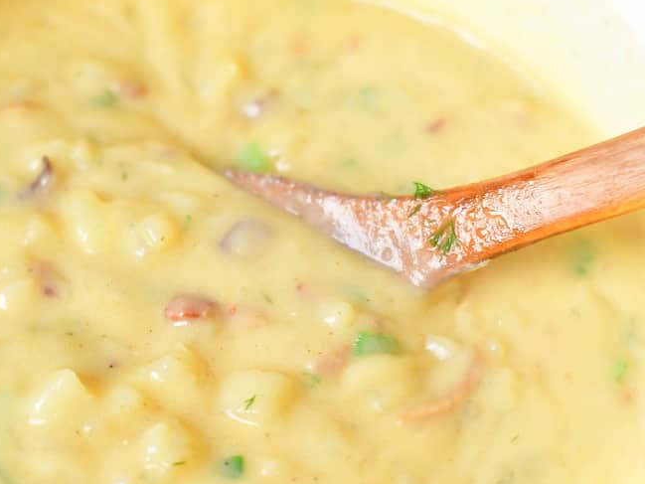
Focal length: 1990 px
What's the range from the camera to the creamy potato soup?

45.7 cm

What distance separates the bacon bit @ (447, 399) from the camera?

45.0 cm

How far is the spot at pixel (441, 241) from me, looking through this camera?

45.6 cm

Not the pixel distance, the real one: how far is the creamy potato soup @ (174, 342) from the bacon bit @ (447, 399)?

6.4 cm

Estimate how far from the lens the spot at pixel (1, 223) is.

47.9 cm

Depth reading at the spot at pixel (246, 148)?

50.5 cm

